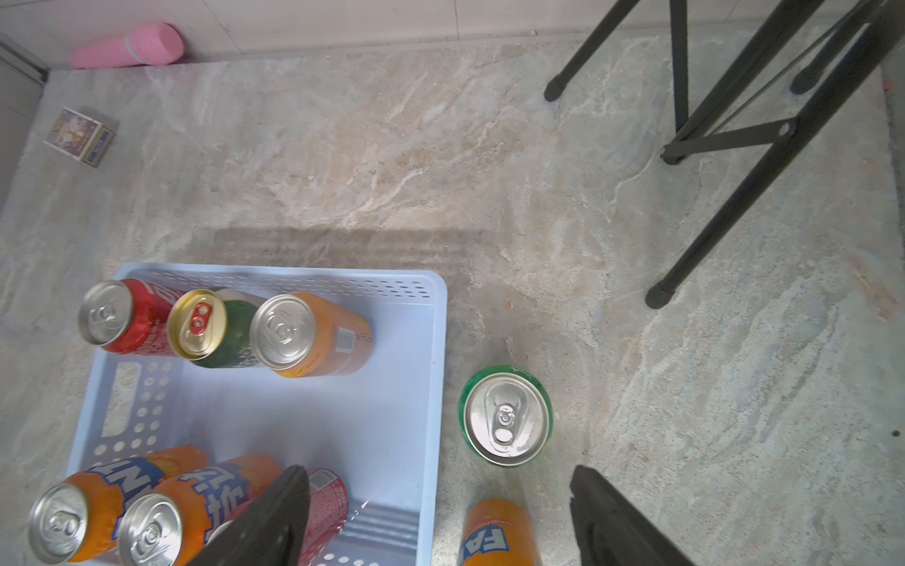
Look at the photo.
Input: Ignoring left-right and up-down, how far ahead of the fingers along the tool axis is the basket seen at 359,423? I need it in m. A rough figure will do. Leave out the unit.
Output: 0.18
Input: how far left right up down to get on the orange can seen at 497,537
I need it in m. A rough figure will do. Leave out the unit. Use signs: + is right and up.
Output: (0.04, -0.16)
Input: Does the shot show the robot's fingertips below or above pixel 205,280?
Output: below
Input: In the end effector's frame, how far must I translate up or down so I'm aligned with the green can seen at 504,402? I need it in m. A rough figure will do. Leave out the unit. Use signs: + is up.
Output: -0.06
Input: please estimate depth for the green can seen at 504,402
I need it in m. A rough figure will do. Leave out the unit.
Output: 0.21
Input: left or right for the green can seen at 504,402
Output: right
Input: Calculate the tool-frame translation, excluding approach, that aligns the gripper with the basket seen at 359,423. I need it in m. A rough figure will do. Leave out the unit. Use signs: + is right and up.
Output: (-0.08, -0.17)
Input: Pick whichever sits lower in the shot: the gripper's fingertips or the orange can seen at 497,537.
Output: the orange can seen at 497,537
